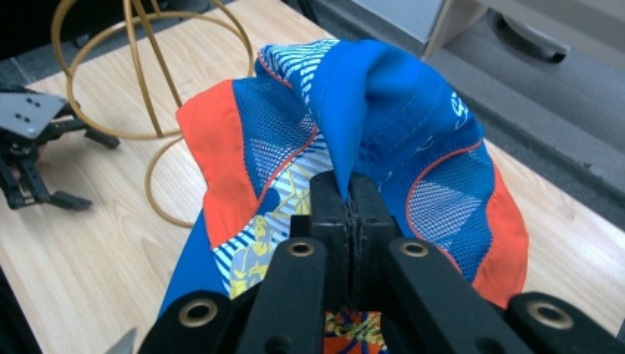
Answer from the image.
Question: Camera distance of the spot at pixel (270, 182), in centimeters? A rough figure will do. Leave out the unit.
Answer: 14

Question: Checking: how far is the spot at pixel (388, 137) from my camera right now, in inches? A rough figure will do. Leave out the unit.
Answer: 5

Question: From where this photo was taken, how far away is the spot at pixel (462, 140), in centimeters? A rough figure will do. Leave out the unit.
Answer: 14

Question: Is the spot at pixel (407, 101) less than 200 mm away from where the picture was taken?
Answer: Yes

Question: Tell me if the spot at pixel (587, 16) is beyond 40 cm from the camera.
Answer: Yes

